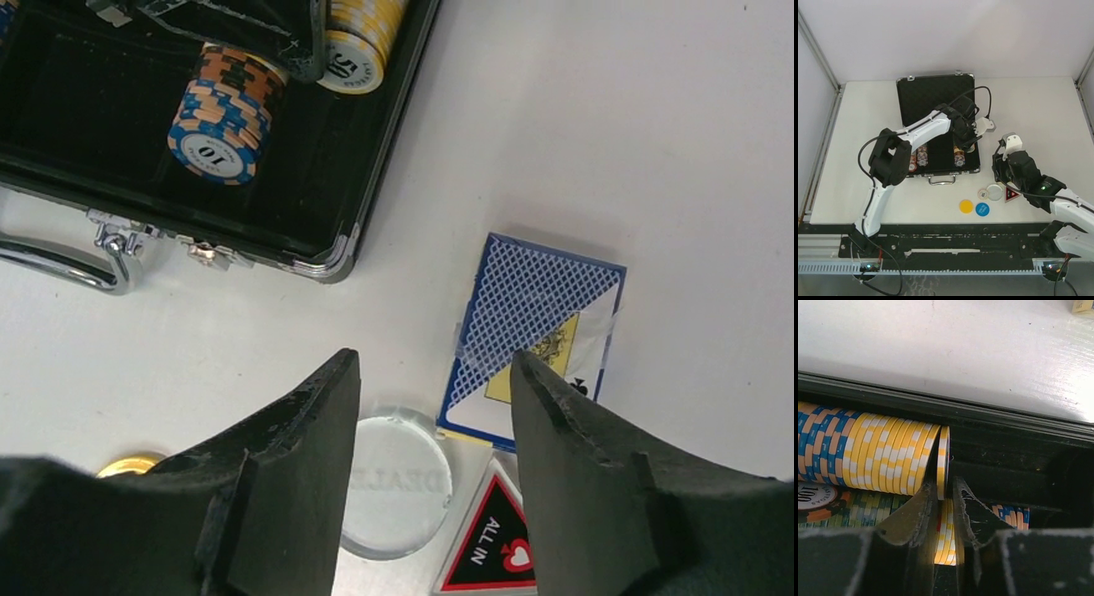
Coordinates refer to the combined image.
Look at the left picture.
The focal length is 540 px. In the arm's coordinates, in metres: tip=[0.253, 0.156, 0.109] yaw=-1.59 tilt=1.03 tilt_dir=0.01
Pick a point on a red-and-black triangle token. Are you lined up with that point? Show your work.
Red-and-black triangle token: at (490, 546)
Spot straight below the gripper: (447, 363)
Offset right in the image ~ 0.019 m
Offset up in the image ~ -0.082 m
Image right, in the arm's axes = (cos(yaw), sin(yaw)) = (cos(-1.59), sin(-1.59)) = (-0.019, -1.000)
Image up, in the arm's axes = (-sin(yaw), cos(yaw)) = (1.000, -0.019)
Move = offset right * image right + offset up * image up = 0.019 * (-0.019, -1.000) + (-0.082) * (1.000, -0.019) = (-0.082, -0.017) m
Goal = tip + move = (0.253, 0.156) + (-0.082, -0.017) = (0.171, 0.139) m
Distance to move = sqrt((-0.082)**2 + (-0.017)**2) = 0.084 m
Lined up (within 0.02 m)? 0.084 >= 0.02, so no
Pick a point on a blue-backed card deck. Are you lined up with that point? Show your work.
Blue-backed card deck: at (537, 310)
Spot straight below the gripper: (447, 363)
Offset right in the image ~ 0.041 m
Offset up in the image ~ 0.023 m
Image right, in the arm's axes = (cos(yaw), sin(yaw)) = (cos(-1.59), sin(-1.59)) = (-0.019, -1.000)
Image up, in the arm's axes = (-sin(yaw), cos(yaw)) = (1.000, -0.019)
Move = offset right * image right + offset up * image up = 0.041 * (-0.019, -1.000) + 0.023 * (1.000, -0.019) = (0.022, -0.041) m
Goal = tip + move = (0.253, 0.156) + (0.022, -0.041) = (0.275, 0.115) m
Distance to move = sqrt(0.022**2 + (-0.041)**2) = 0.047 m
Lined up (within 0.02 m)? 0.047 >= 0.02, so no
